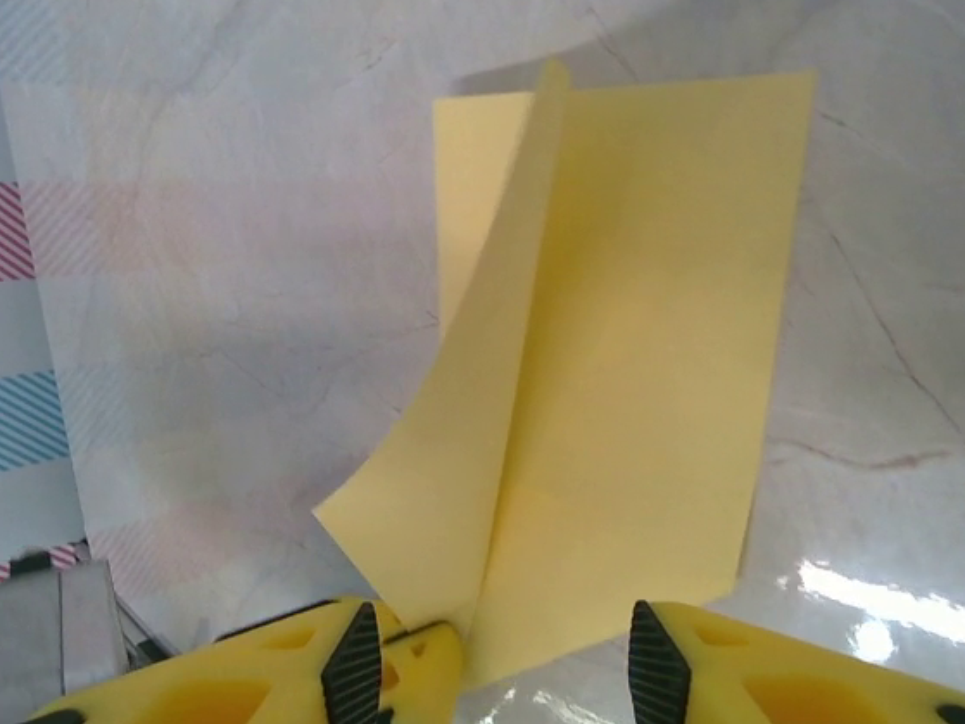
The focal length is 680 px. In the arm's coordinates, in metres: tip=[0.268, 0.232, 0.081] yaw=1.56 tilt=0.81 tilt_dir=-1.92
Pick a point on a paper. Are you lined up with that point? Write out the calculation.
Paper: at (632, 425)
Where the gripper would land if lowered vertically: (743, 491)
Gap right in the image ≈ -0.027 m
Gap up in the image ≈ 0.010 m
Image right, in the arm's axes = (cos(yaw), sin(yaw)) = (cos(1.56), sin(1.56)) = (0.011, 1.000)
Image up, in the arm's axes = (-sin(yaw), cos(yaw)) = (-1.000, 0.011)
Move = gap right × image right + gap up × image up = -0.027 × (0.011, 1.000) + 0.010 × (-1.000, 0.011) = (-0.010, -0.027) m
New position = tip + move = (0.268, 0.232) + (-0.010, -0.027) = (0.258, 0.205) m
Length of the move = √((-0.010)² + (-0.027)²) = 0.029 m
Lined up (within 0.02 m)? 0.029 ≥ 0.02, so no
